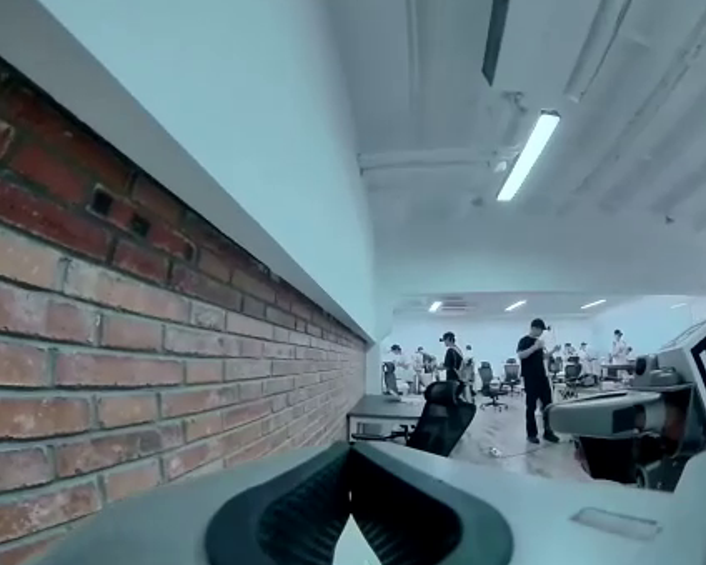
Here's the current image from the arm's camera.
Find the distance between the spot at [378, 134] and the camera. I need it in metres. 2.198 metres from the camera.
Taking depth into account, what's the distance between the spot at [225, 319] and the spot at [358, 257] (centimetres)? Around 134.0 centimetres, point to point.
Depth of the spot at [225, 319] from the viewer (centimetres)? The camera is 54.4 centimetres from the spot at [225, 319].
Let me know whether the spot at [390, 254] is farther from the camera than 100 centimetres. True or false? true
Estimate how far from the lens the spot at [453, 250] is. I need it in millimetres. Approximately 3286 millimetres.
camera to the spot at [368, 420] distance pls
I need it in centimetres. The camera is 179.1 centimetres from the spot at [368, 420].
